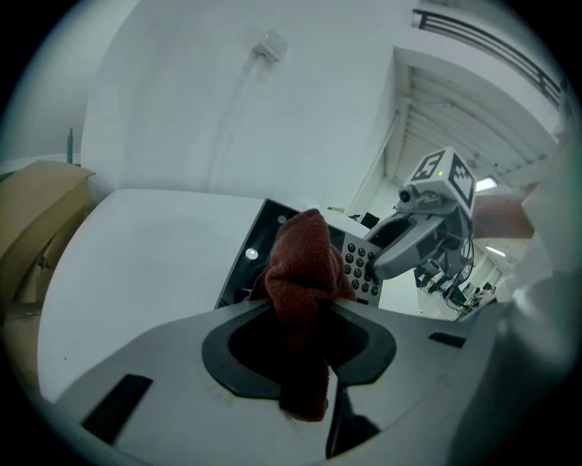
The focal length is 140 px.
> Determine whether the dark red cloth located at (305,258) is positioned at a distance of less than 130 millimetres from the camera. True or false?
true
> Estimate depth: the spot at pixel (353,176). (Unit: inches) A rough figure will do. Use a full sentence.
The range from the camera to the spot at pixel (353,176) is 53 inches.
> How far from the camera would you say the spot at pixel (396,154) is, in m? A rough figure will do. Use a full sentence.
Looking through the camera, the spot at pixel (396,154) is about 2.71 metres away.
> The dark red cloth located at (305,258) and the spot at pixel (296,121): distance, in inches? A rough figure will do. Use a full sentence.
As the crow flies, the dark red cloth located at (305,258) to the spot at pixel (296,121) is 23 inches.
